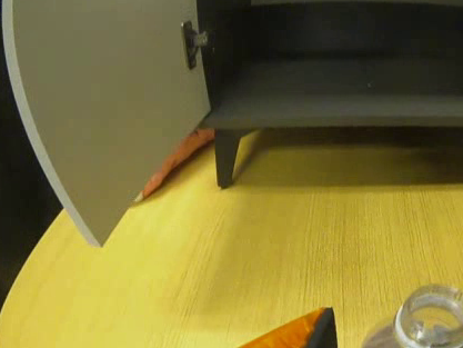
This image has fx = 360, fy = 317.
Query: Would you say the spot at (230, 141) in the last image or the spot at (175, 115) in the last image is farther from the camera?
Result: spot at (230, 141) in the last image
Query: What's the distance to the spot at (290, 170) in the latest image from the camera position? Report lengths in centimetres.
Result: 48
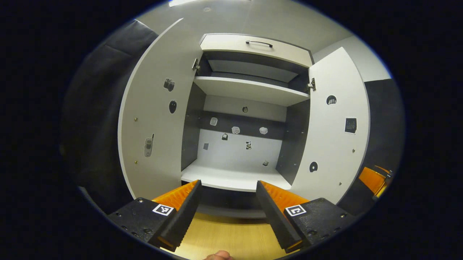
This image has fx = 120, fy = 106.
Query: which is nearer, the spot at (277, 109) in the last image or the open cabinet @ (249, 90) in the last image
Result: open cabinet @ (249, 90) in the last image
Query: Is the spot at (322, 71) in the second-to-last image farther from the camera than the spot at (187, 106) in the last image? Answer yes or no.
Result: Yes.
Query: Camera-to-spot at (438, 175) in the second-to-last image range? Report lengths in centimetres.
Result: 39
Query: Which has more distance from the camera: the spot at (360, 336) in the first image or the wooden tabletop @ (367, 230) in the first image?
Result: wooden tabletop @ (367, 230) in the first image
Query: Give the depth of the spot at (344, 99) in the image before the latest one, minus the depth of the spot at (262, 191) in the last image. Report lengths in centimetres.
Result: 28
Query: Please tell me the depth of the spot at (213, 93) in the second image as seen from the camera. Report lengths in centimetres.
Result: 60
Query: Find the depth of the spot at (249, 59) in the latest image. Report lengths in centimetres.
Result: 43
